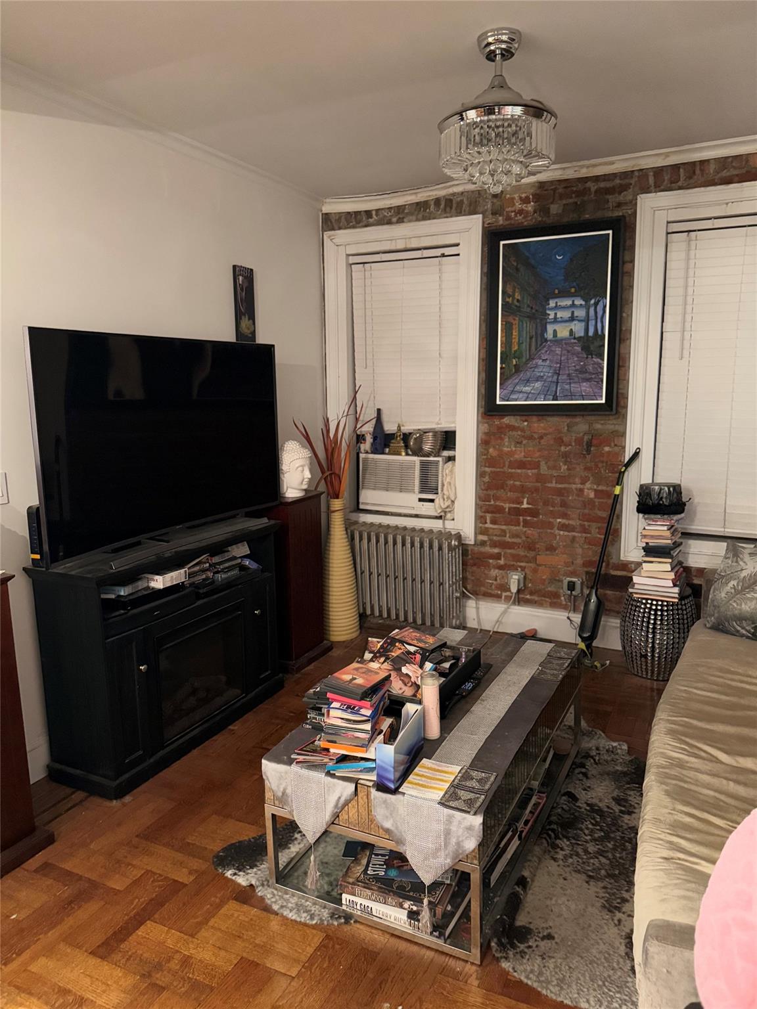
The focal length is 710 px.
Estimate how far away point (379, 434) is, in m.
4.527
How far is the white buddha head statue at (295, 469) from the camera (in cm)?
377.5
